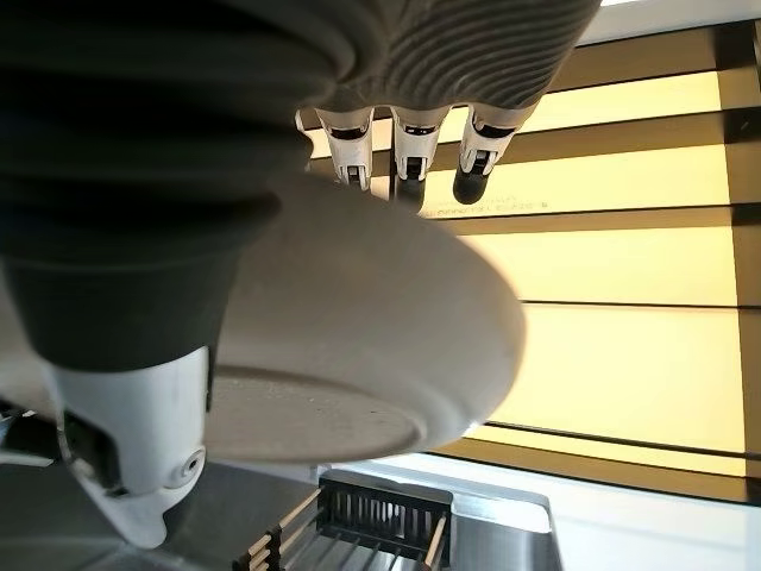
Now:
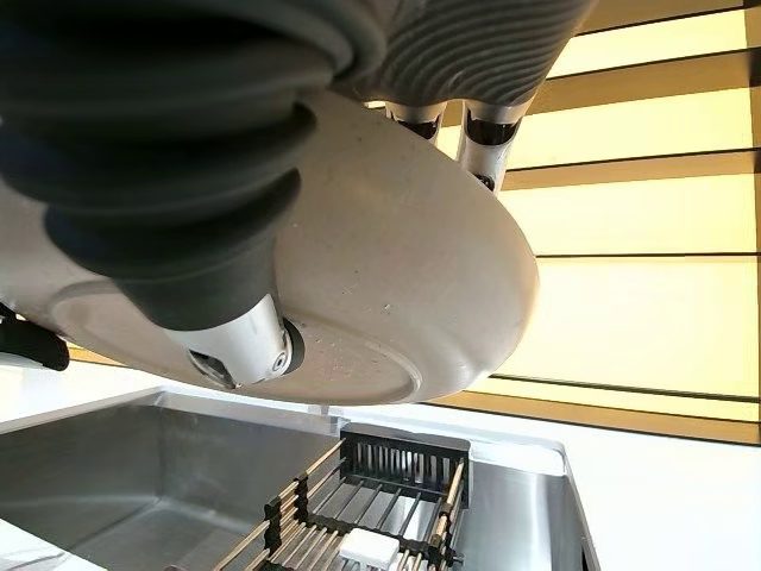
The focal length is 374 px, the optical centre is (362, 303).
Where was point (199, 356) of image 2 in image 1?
on the gripper
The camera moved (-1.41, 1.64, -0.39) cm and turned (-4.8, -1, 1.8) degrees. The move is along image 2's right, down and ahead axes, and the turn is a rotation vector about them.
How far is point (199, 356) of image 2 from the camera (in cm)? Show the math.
Same point in image 1: it moves with the camera, so can't triangulate
Estimated depth ≈ 9.2 cm
